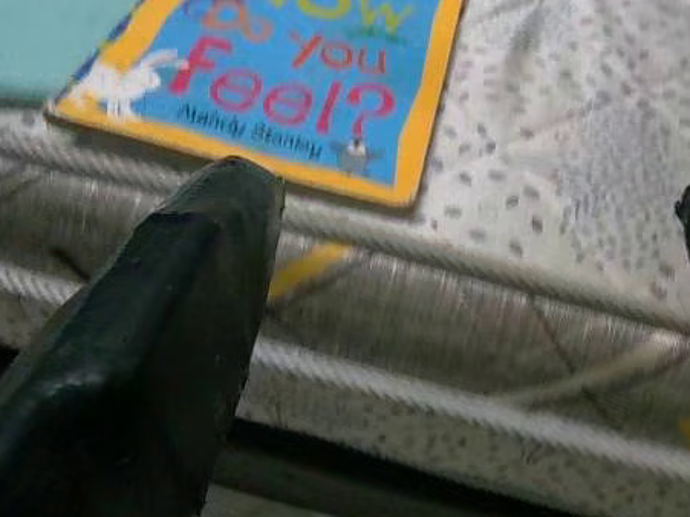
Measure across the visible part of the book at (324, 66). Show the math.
Physical span ≈ 16.6 cm
Edge pixels: (130, 13), (439, 98)
Apparent span = √((439 - 130)² + (98 - 13)²) = 320 px
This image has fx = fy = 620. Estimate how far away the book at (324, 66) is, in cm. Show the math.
Depth = focal length · physical span / apparent span = 620 · 16.6 / 320 = 32.2 cm
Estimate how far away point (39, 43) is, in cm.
30.9
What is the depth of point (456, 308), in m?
0.27
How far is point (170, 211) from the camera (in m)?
0.07
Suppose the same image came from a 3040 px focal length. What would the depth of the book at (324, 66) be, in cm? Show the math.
Depth = focal length · physical span / apparent span = 3040 · 16.6 / 320 = 157.7 cm
